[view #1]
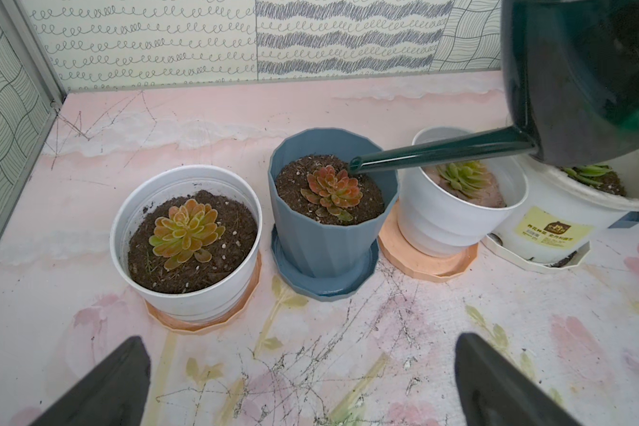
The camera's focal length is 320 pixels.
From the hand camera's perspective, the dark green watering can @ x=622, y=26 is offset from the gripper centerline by 7.5 centimetres up.
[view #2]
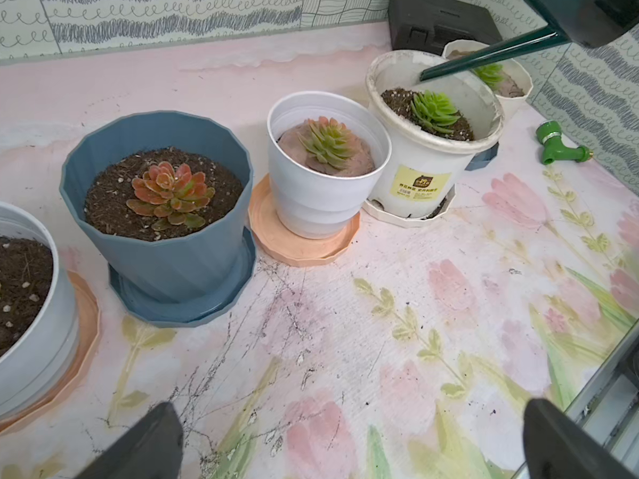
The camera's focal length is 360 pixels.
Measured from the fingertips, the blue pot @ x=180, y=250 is 21.0 centimetres away.
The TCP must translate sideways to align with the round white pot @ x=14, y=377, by 20.3 centimetres left.
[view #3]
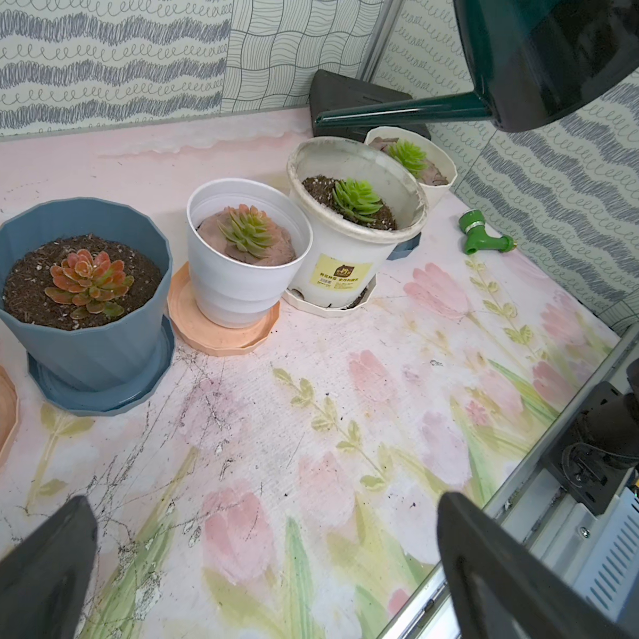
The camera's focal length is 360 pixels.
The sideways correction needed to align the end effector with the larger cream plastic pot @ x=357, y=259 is 10.1 centimetres right.
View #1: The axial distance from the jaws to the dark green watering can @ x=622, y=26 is 12.7 centimetres.
